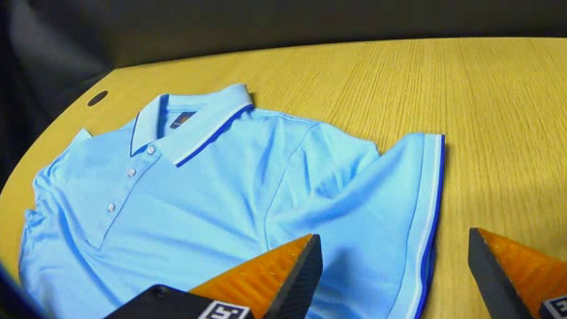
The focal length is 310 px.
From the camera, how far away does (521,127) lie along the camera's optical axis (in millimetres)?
181

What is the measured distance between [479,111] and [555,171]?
3.68 inches

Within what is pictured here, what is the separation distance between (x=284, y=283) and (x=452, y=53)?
12.97 inches

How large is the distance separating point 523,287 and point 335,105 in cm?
24.2

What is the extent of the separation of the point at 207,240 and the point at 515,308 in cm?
18.8

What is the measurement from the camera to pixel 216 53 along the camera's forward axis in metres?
0.501

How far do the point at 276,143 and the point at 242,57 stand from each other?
25.6 centimetres

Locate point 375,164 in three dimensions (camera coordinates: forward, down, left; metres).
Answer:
(0.190, 0.004, -0.060)

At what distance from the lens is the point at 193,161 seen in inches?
11.03

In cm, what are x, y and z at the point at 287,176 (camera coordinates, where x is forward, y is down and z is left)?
(23.1, 1.5, -0.3)

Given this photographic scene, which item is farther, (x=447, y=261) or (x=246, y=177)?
(x=246, y=177)

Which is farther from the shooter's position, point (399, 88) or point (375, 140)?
point (399, 88)

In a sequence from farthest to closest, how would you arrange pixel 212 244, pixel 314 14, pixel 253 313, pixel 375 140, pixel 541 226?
1. pixel 314 14
2. pixel 375 140
3. pixel 212 244
4. pixel 541 226
5. pixel 253 313

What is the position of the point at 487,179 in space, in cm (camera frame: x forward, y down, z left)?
(16.6, 2.1, -13.1)

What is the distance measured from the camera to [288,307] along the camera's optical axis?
102 mm

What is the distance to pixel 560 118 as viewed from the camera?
0.548 feet

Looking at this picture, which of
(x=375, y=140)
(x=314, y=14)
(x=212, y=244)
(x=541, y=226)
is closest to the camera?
(x=541, y=226)

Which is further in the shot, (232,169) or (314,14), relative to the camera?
(314,14)

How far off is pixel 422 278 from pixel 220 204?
0.506ft

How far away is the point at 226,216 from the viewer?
0.722ft

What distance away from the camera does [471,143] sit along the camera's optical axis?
7.56 inches

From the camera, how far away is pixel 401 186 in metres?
0.175

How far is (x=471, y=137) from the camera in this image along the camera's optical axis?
0.642 ft
